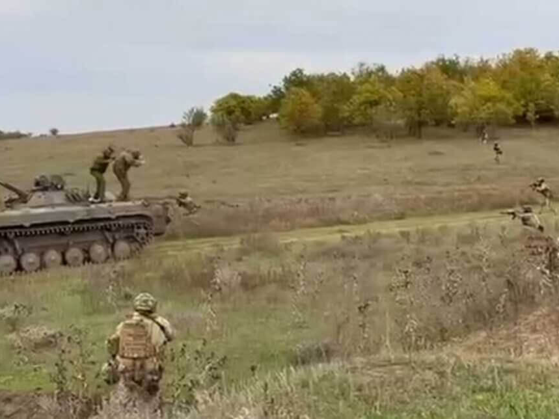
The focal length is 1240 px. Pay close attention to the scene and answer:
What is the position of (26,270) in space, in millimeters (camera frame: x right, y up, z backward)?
(-4853, -1166, -23692)

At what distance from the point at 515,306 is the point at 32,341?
5621 mm

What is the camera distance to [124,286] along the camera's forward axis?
62.1ft

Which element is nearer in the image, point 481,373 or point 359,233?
point 481,373

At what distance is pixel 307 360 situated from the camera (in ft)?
41.3

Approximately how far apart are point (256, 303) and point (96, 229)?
8921 mm

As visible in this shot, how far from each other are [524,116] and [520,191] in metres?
31.2

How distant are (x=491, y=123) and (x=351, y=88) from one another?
8713mm

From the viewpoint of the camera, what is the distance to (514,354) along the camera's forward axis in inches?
435

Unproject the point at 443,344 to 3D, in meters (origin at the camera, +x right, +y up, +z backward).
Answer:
(1.63, -1.34, -12.32)

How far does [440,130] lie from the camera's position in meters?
64.2

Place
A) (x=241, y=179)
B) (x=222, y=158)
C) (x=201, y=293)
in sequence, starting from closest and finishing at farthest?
1. (x=201, y=293)
2. (x=241, y=179)
3. (x=222, y=158)

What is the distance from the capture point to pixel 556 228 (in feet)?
80.8

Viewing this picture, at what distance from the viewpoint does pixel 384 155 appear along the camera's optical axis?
178 ft

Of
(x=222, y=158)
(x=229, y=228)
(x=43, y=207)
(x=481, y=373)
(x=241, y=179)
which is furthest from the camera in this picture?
(x=222, y=158)

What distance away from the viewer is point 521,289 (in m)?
14.4

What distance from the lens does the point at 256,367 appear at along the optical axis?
40.5 feet

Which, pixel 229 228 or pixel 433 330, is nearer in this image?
pixel 433 330

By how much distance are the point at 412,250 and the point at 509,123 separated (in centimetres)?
4328

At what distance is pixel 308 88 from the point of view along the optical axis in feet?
231

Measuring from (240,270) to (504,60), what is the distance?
191 ft

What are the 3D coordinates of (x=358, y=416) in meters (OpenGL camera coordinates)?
(0.50, -1.30, -7.77)
